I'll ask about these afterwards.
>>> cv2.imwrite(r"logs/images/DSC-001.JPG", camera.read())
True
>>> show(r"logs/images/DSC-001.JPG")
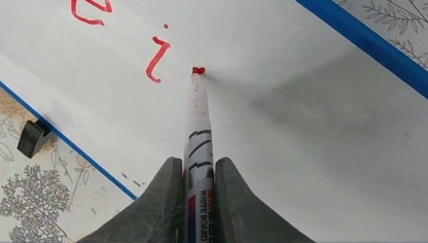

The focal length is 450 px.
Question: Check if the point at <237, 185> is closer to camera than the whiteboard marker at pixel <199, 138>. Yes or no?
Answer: Yes

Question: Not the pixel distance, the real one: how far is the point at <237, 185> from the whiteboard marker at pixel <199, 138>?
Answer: Around 42 mm

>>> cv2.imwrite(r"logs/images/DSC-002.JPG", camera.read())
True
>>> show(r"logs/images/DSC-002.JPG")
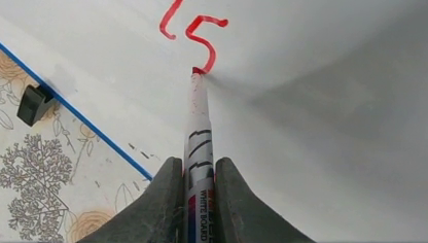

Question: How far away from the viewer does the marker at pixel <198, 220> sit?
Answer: Around 119 mm

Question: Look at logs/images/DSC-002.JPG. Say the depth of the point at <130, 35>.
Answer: Around 205 mm

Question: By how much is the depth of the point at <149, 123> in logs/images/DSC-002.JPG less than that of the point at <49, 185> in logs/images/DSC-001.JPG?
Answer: 95 mm

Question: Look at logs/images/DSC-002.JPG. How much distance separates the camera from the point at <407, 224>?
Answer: Around 178 mm

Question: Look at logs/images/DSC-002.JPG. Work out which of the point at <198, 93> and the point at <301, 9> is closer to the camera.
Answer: The point at <301, 9>

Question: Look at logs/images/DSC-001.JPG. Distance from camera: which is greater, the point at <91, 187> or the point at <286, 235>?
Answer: The point at <91, 187>

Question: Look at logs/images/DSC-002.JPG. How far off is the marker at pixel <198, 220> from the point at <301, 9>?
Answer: Around 74 mm

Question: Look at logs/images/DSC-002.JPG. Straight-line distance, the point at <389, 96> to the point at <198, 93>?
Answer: Around 70 mm

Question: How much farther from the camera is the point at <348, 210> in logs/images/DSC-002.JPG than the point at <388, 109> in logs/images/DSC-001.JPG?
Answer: 43 mm

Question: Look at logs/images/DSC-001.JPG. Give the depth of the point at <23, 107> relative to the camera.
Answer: Around 342 mm

